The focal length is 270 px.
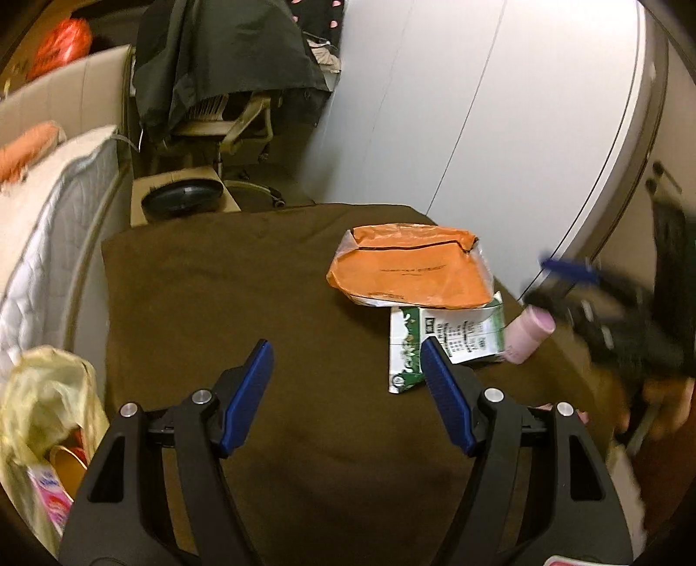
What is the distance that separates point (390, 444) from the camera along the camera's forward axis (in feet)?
0.559

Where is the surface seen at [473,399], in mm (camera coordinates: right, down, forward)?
(41, 39, 72)

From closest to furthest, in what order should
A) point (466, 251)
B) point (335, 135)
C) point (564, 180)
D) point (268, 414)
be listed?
point (268, 414), point (466, 251), point (564, 180), point (335, 135)

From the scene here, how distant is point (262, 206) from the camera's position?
1.217 m

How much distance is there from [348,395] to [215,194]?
0.673m

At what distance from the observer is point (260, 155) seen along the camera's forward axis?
98.9 cm

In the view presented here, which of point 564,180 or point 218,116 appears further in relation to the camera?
point 218,116

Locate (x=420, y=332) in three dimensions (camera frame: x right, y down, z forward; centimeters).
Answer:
(5.9, 4.3, 20.2)

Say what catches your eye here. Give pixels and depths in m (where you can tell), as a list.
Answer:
- flattened green-and-white carton (453, 344): 0.220 m
- bed (44, 244)
- jacket-draped chair (226, 65): 0.510 m
- yellow plastic bag (48, 418)
- orange packet (409, 270): 0.234 m
- white wall (500, 130): 0.489 m

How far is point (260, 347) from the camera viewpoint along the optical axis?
0.341 feet

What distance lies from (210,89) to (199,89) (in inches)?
1.74

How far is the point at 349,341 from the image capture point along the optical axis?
0.764 ft

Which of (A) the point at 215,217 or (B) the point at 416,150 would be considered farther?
(B) the point at 416,150

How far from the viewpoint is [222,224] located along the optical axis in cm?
28.7

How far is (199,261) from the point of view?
0.241 metres

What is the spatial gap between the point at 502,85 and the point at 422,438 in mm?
717

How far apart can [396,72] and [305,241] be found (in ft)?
2.601

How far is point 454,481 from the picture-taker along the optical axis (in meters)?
0.152
